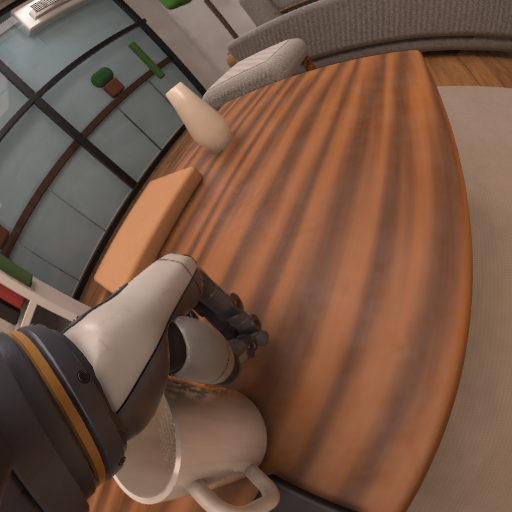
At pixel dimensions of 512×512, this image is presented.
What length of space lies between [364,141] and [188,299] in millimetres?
272

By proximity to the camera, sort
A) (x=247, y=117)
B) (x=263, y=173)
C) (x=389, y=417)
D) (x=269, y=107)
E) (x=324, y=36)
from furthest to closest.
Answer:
(x=324, y=36) > (x=247, y=117) > (x=269, y=107) > (x=263, y=173) > (x=389, y=417)

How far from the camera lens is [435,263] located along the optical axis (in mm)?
153

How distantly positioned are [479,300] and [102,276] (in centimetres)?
81.4

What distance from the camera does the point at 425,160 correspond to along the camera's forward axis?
7.78 inches

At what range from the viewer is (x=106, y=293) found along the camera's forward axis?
437 millimetres

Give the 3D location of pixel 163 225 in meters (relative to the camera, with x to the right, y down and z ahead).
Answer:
(-0.149, -0.049, 0.375)

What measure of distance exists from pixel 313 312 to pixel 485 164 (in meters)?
0.845

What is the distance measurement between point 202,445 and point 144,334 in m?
0.078

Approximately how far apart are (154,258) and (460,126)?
1.109 meters

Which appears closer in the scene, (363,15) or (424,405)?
(424,405)

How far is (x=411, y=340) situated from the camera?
0.139m

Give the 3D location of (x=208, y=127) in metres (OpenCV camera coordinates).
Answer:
(-0.089, -0.241, 0.412)

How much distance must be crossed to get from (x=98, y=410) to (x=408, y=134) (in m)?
0.338

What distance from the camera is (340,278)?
194 millimetres

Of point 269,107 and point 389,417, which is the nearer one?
point 389,417

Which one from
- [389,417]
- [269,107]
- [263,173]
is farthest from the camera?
[269,107]

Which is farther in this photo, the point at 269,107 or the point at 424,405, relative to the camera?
the point at 269,107

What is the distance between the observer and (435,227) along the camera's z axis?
0.165 m

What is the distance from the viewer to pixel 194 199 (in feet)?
1.340

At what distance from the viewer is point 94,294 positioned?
1.613 metres

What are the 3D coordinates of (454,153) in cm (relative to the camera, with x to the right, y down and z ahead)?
(20.7, -10.7, 18.2)

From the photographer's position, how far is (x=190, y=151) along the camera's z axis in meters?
0.573
